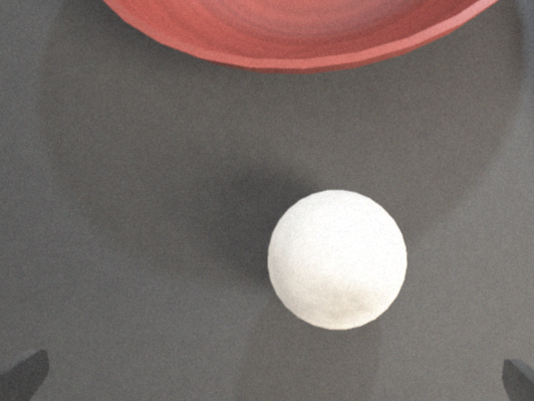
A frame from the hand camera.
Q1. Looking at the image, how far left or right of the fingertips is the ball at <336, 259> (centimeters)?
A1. Right 1.4 cm.

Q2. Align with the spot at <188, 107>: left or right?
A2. Left.

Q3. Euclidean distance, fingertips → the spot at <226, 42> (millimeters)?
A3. 118 mm.

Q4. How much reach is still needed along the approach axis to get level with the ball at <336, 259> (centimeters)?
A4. 2.4 cm.

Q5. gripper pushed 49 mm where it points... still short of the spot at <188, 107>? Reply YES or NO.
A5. YES.

